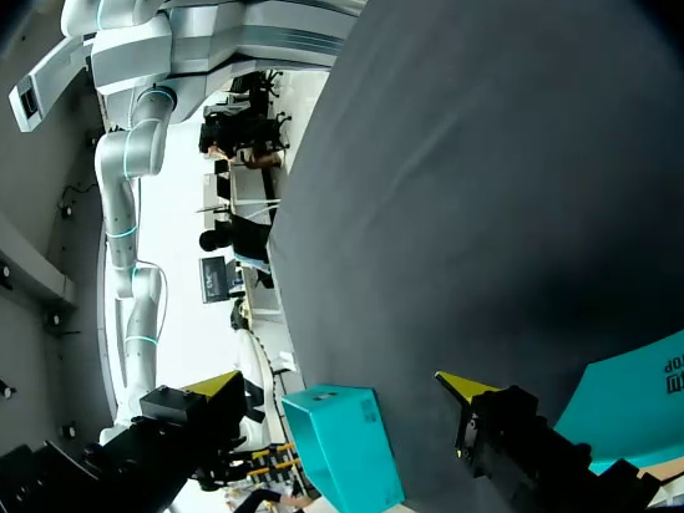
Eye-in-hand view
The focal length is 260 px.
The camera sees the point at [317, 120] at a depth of 59 cm.
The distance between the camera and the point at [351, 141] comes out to 46 cm.
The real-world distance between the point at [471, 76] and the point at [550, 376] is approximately 33 cm.
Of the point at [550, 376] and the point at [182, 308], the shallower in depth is the point at [550, 376].
